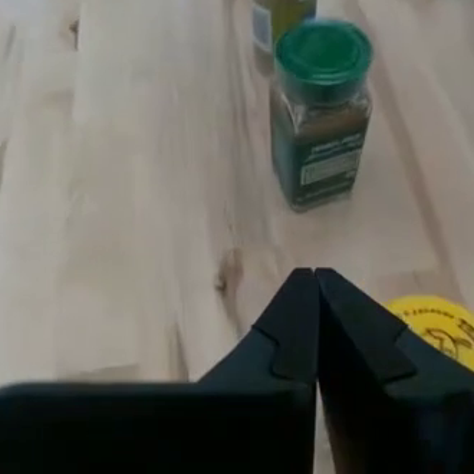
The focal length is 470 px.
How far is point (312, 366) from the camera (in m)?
0.063
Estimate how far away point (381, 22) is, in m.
0.386
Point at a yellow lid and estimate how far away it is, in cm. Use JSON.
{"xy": [437, 318], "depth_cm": 14.9}
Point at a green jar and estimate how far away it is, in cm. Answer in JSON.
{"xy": [319, 92], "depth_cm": 20.9}
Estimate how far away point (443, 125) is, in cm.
33.0
